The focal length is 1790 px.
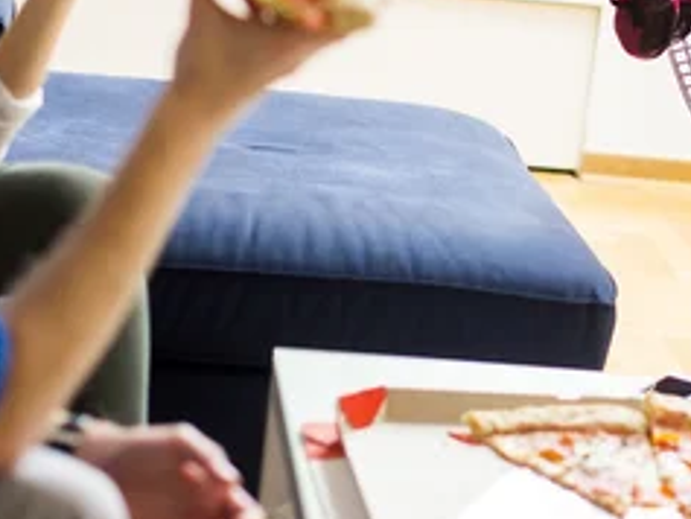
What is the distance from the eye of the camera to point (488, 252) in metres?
2.13

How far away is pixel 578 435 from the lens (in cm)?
170

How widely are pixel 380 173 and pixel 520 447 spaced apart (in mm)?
845

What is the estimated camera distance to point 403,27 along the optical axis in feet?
13.8

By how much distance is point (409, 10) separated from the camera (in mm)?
4195

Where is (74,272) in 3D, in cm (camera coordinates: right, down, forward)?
(-16, 1, 110)

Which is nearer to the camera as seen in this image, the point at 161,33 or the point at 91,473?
the point at 91,473

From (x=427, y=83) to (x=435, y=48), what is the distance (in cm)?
9

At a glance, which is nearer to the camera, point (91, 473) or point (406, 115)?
point (91, 473)

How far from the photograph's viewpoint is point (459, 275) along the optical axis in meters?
2.10

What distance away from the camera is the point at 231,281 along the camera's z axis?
6.81 ft

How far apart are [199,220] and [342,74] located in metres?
2.19

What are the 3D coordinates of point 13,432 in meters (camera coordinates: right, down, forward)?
(-0.19, 0.10, 1.07)

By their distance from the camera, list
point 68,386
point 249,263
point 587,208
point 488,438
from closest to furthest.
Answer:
point 68,386
point 488,438
point 249,263
point 587,208

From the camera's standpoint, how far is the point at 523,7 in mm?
4219

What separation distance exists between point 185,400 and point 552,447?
1.92 ft

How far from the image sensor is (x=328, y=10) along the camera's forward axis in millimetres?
1157

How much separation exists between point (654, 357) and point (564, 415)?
137 cm

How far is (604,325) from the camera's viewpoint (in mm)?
2139

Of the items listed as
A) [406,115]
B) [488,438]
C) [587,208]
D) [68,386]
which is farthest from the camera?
[587,208]

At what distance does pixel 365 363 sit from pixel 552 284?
38 centimetres

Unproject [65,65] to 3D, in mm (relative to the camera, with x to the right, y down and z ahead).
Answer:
(-655, -456, 4237)
